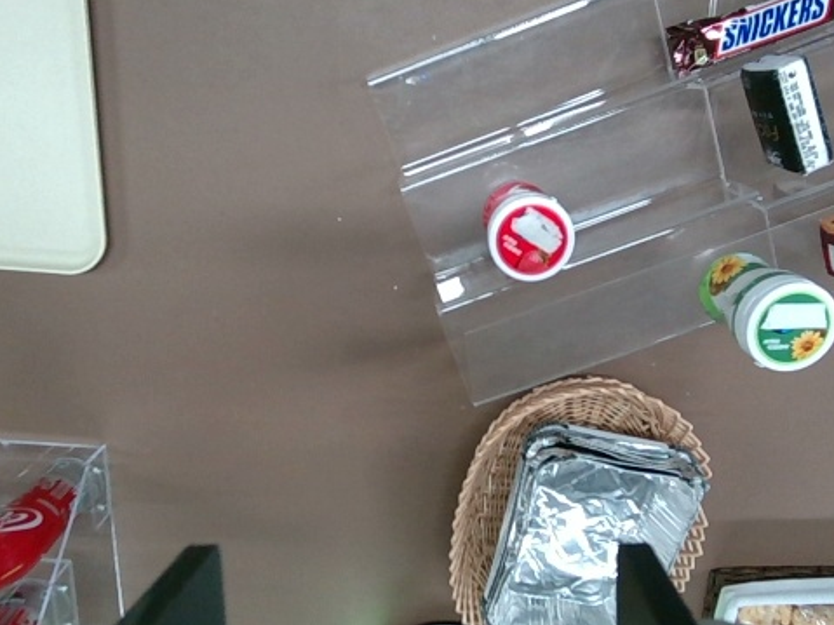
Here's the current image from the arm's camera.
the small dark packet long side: 7.7 centimeters
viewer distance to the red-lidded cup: 41.8 centimeters
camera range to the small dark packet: 42.3 centimeters
